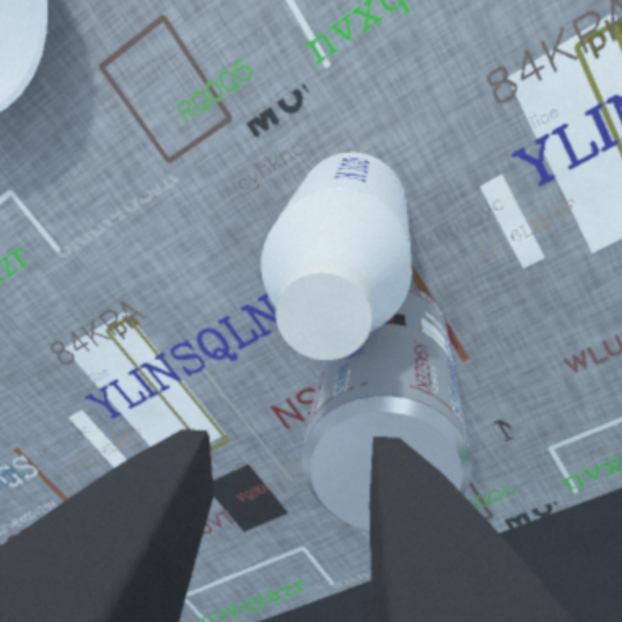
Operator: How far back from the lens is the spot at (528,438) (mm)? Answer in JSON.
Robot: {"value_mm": 347}
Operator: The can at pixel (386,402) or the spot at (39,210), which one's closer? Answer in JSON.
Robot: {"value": "can at pixel (386,402)"}
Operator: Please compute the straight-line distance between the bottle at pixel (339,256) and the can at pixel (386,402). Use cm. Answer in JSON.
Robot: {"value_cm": 5.8}
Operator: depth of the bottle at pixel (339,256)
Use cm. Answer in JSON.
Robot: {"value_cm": 18.8}
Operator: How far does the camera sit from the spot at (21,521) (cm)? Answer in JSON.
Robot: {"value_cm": 43.2}
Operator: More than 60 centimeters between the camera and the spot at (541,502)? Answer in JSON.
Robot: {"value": false}
